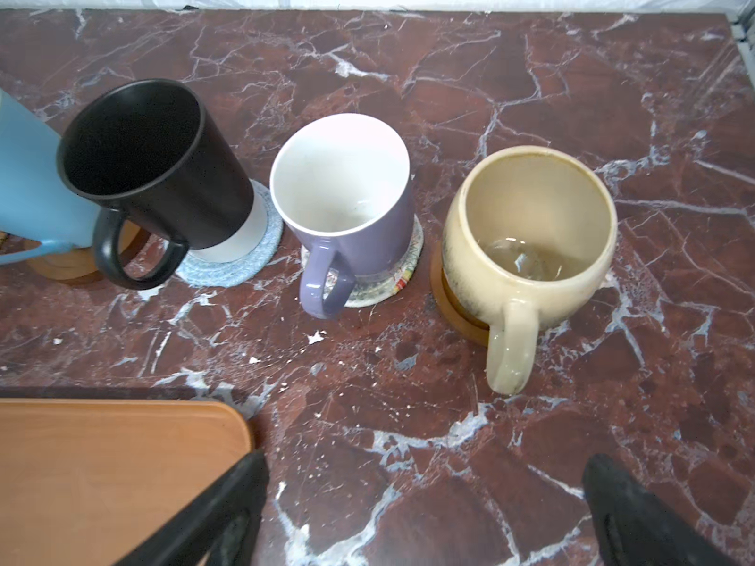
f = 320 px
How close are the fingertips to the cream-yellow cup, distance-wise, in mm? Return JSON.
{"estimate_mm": 195}
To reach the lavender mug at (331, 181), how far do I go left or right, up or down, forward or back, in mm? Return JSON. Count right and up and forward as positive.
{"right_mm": -66, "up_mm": 43, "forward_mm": 193}
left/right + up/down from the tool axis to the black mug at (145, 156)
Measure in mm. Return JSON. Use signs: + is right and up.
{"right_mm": -201, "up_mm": 61}
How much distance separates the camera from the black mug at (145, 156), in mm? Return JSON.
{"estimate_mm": 237}
